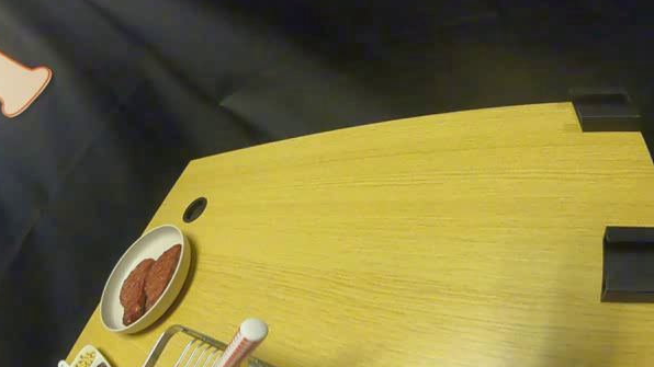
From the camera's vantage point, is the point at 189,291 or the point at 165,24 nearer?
the point at 189,291

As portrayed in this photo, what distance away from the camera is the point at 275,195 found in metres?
0.494

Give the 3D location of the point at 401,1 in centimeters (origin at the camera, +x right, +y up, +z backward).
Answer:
(16.9, 40.1, -59.9)

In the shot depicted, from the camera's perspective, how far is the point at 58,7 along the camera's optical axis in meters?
0.659

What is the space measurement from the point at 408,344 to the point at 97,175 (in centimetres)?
77.4

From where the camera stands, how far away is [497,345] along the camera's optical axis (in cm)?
19.8

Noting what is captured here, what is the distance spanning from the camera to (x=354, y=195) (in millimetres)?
402

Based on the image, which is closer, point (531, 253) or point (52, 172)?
point (531, 253)

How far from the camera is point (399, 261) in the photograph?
0.985ft

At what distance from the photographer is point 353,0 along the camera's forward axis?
2.107 feet

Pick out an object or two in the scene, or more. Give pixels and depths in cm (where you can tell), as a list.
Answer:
- spoon (237, 350)
- wooden table (446, 271): 26.7 cm
- wire basket (193, 364)

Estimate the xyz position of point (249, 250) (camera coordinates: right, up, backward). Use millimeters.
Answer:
(-95, -95, -430)

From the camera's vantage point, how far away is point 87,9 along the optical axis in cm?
69.8

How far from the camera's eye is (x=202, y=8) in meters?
0.730

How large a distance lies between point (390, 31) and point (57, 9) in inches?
32.77

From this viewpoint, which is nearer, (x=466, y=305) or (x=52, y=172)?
(x=466, y=305)

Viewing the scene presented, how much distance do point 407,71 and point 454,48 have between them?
0.134 metres

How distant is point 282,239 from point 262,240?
3.4 centimetres
